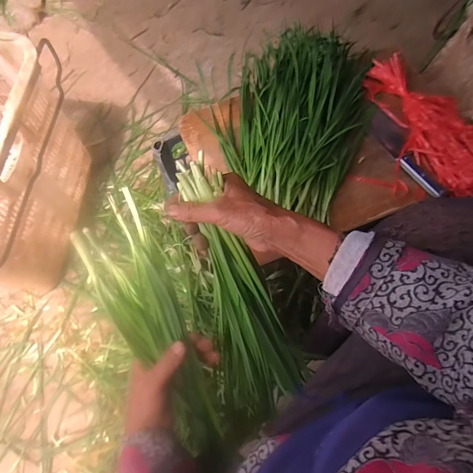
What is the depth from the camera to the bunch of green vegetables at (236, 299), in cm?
40.0
